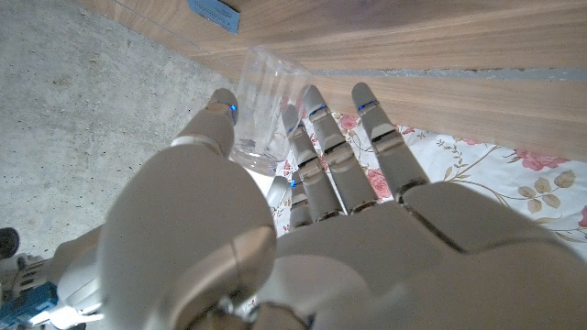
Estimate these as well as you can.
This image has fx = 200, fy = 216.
- depth order the spot at pixel (x=506, y=87) vs the spot at pixel (x=500, y=133) - farther: spot at pixel (x=500, y=133)
- measured depth of the spot at pixel (x=174, y=22) (millimetres): 367
- the spot at pixel (x=70, y=233) z distance from camera (millimetres): 623
- the spot at pixel (x=353, y=174) z distance from camera (millimetres): 108
- farther one between the spot at pixel (x=91, y=31) and the spot at pixel (x=190, y=81): spot at pixel (x=190, y=81)
